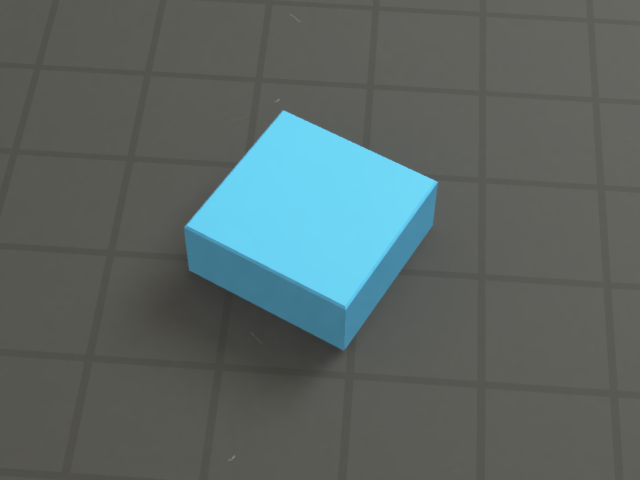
(1) What's the grasp width for the box at (311, 228) (millimeters)? Digits only.
Solution: 70
